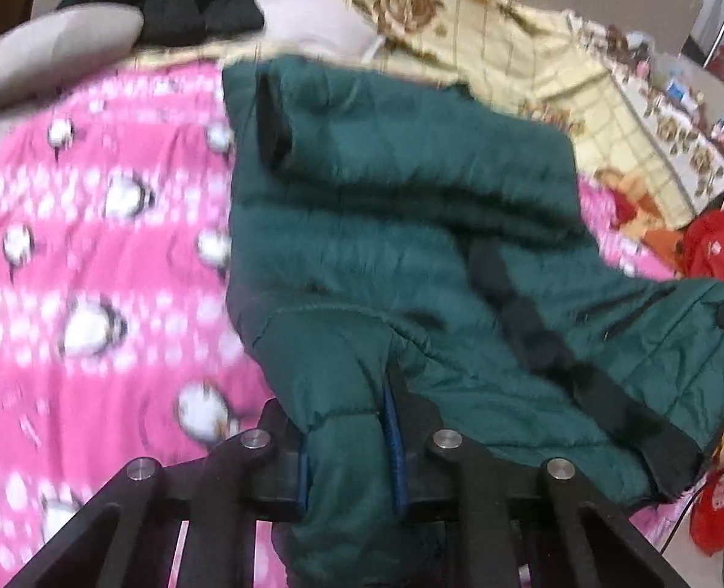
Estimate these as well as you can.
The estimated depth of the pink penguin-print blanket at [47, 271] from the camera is 21.9 cm.
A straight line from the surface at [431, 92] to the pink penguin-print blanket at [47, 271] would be 40.4 cm long.
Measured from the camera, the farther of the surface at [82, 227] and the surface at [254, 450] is the surface at [82, 227].
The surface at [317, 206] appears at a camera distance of 30.3 cm.
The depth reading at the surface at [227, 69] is 32.1 cm.
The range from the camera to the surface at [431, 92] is 35.5 cm.
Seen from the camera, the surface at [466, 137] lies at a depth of 34.1 cm.
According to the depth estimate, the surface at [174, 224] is 29.0 cm from the camera.
